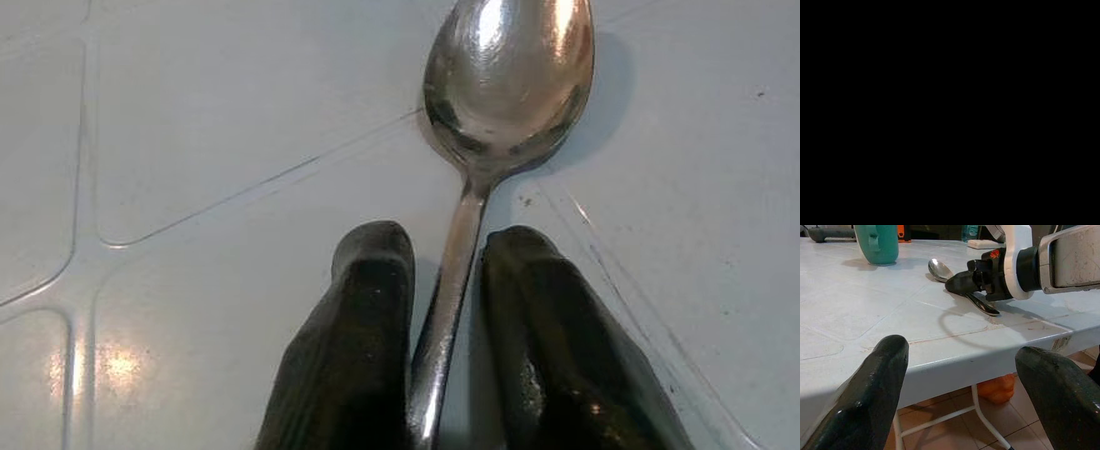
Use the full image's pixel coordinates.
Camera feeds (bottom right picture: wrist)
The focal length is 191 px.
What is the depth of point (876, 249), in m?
0.354
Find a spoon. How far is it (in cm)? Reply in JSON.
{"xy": [938, 269], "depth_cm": 32.4}
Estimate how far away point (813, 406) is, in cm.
12.7
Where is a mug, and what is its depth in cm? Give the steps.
Pixel: (876, 244)
Edge pixels: (859, 244), (898, 244)
Size in pixels = 898 - 859 = 39 px
True size ≈ 7.3 cm
Distance from the camera = focal length · true size / size in pixels = 191 · 7.3 / 39 = 35.8 cm
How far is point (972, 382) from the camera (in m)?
0.191
